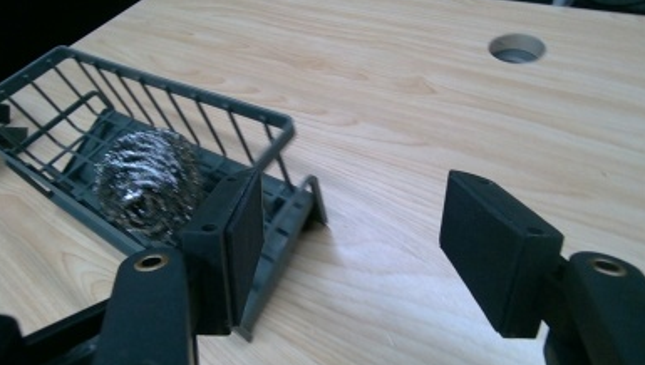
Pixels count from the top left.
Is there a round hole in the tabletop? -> Yes, there is a round hole in the tabletop.
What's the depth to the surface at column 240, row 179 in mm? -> 93 millimetres
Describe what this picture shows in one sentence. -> A gripper's two black jaws are open above a light wood-grain table, with a silvery scouring ball sitting in a dark slatted rack on the left.
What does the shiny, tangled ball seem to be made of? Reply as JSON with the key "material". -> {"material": "metal"}
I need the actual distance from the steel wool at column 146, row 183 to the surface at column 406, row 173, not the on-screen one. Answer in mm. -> 180 millimetres
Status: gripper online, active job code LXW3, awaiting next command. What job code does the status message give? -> LXW3
